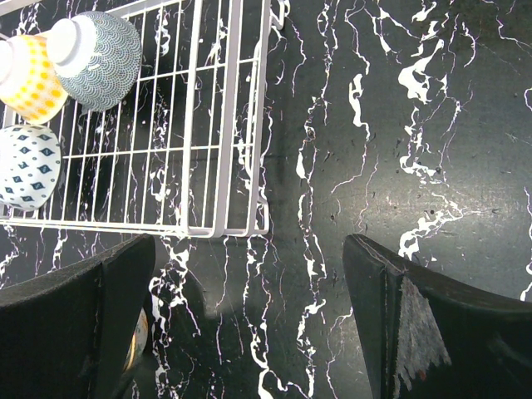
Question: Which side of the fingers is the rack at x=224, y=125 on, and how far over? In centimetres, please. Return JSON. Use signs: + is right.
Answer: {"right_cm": -2.2}

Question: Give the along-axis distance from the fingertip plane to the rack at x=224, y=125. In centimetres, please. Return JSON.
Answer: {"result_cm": 12.2}

